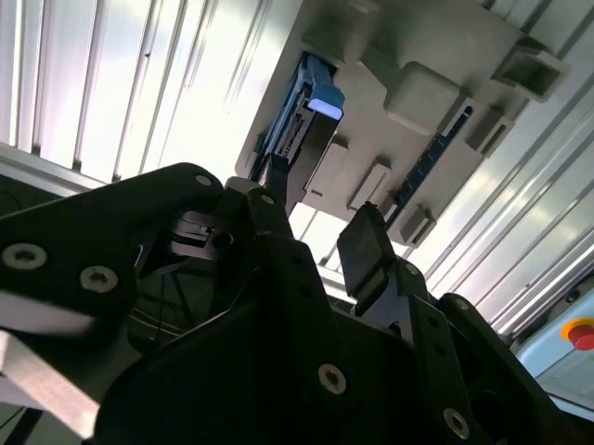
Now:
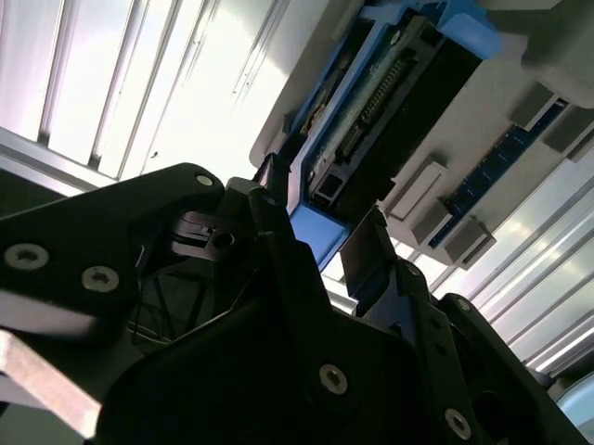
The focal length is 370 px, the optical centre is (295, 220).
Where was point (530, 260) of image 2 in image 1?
[476, 236]
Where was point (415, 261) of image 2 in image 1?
hidden
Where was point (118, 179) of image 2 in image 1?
hidden
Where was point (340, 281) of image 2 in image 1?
[320, 264]
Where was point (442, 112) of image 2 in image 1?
[322, 151]
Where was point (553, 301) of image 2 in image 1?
[503, 270]
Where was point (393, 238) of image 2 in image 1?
hidden
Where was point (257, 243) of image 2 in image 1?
on the gripper
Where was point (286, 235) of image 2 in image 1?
on the gripper
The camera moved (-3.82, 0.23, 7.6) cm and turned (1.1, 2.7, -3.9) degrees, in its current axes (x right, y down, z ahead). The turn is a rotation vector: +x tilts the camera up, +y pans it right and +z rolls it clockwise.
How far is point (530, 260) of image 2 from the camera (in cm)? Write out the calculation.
In image 1: (476, 236)
Lens distortion: small
With the camera's turn undone = (476, 236) rotated by (-1.1, -2.7, 3.9) degrees = (453, 254)
Disparity in x = 453 - 530 = -77 px
Pixels from centre = 453 - 295 = 158 px
Depth = (focal length * move right - pixels from centre * move ahead) / disparity = (370 * (-3.82) - 158 * 7.6) / (-77) = (-1413.4 - 1200.8) / (-77) = -2614.2 / (-77) = 34.0 cm
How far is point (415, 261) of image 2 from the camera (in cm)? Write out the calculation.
In image 1: hidden, so can't triangulate
Depth ~ 33.9 cm
